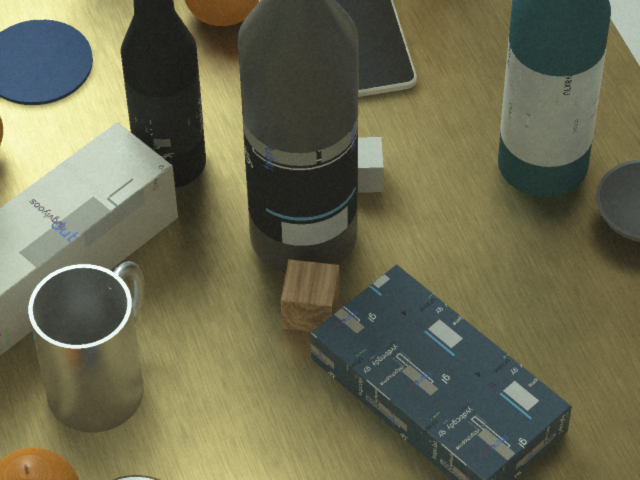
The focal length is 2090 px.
The real-world distance between the box located at (439, 381) and the cube located at (309, 294) is approximately 0.13 metres.
The estimated depth of the cube located at (309, 294) from the camera is 1.62 metres.
The range from the camera to the box located at (439, 381) is 1.57 metres.
From the viewpoint of this photo, the spot at (48, 461) is 1.51 metres away.
The camera sees the spot at (35, 323) at a depth of 1.51 metres.
The distance of the coaster located at (42, 61) from the mug located at (97, 369) is about 0.39 metres.
Measured point to point, the spot at (301, 183) and the spot at (35, 323) are 0.23 metres apart.
The range from the camera to the coaster located at (42, 61) is 1.82 metres.
